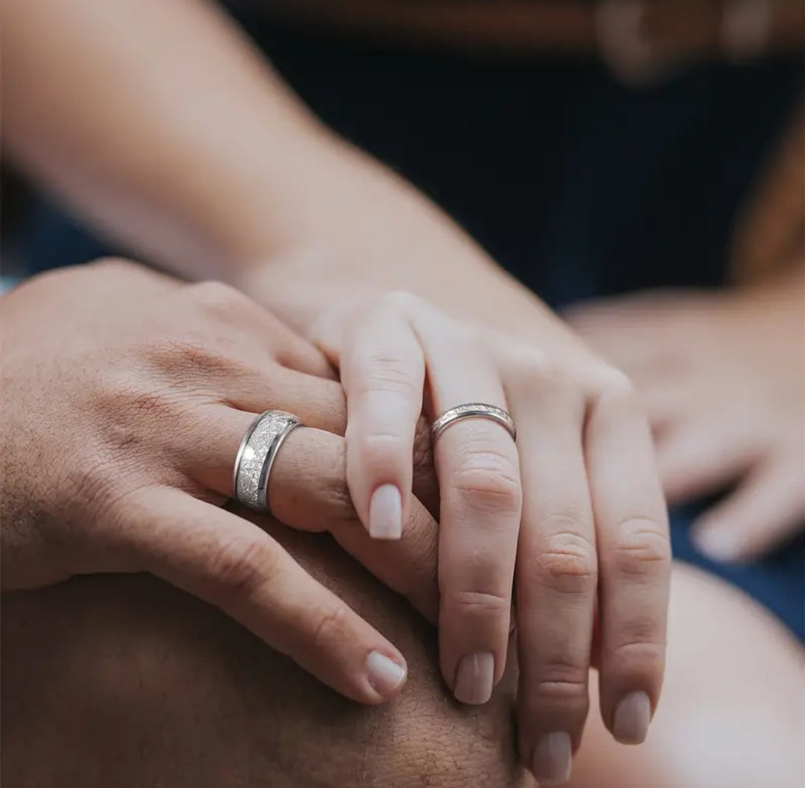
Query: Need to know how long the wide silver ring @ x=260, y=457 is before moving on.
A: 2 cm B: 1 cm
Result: A
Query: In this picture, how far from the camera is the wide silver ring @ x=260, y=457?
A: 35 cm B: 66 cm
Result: A
